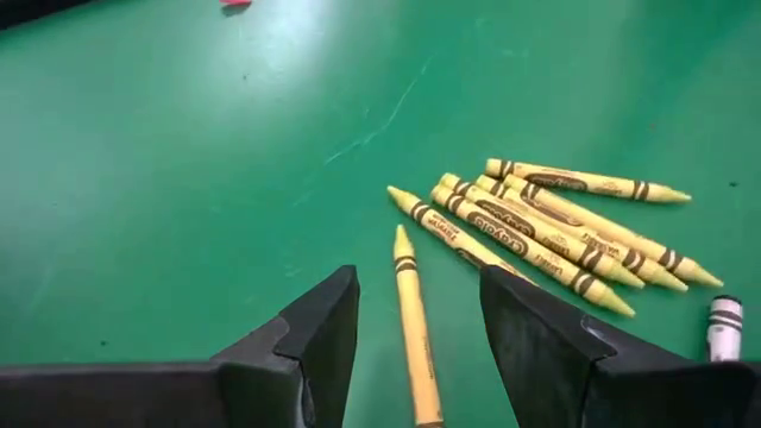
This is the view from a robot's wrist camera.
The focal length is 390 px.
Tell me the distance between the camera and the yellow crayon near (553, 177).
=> Approx. 7.5 inches
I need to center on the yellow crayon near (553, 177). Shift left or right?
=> Right
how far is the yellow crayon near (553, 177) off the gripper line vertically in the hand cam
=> 0.4 inches up
